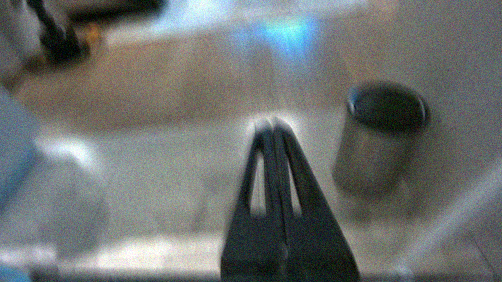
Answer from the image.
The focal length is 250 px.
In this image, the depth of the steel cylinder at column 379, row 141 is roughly 64cm.
